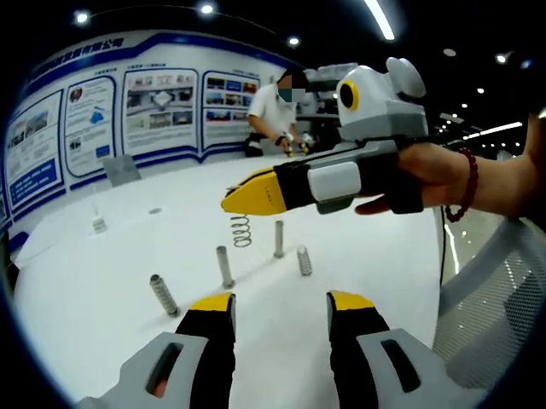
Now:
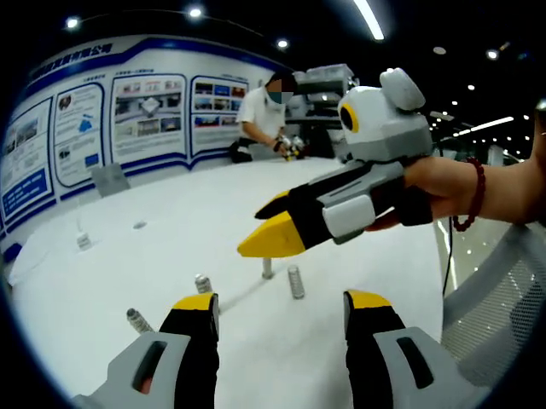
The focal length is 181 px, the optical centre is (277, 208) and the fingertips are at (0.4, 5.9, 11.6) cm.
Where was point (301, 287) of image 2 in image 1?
[309, 265]
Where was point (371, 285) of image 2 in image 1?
[373, 268]
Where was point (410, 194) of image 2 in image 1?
[402, 177]
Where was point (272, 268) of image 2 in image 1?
[283, 249]
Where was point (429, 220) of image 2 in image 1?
[420, 208]
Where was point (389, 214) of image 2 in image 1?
[381, 199]
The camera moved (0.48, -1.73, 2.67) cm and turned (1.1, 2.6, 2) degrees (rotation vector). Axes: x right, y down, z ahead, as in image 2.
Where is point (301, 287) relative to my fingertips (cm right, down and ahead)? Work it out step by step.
In image 1: (309, 265)
Lens distortion: too large to triangulate
Depth by eye ≈ 21.1 cm
Right of the camera ≈ 3.1 cm
Down from the camera ≈ 9.9 cm
Offset = (right, down, depth) - fingertips = (3.1, 9.9, 21.1) - (0.4, 5.9, 11.6) = (2.7, 4.0, 9.5) cm
Between the fingers? no
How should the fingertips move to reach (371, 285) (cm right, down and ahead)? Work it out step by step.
In image 1: (373, 268)
Lens distortion: too large to triangulate
Depth by eye ≈ 21.1 cm
Right of the camera ≈ 13.1 cm
Down from the camera ≈ 10.7 cm
Offset = (right, down, depth) - fingertips = (13.1, 10.7, 21.1) - (0.4, 5.9, 11.6) = (12.7, 4.8, 9.5) cm
Between the fingers? no
